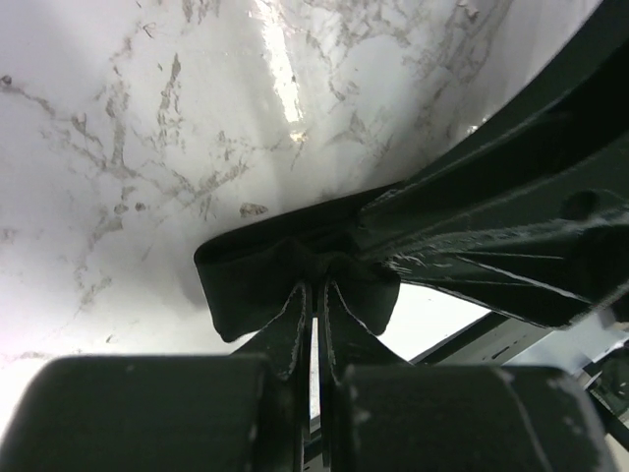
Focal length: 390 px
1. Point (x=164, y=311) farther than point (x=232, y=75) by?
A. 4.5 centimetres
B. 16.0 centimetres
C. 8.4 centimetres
A
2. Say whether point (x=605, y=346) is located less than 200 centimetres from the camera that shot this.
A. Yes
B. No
A
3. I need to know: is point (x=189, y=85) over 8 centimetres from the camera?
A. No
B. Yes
B
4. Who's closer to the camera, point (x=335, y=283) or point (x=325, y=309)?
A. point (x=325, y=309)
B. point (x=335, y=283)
A
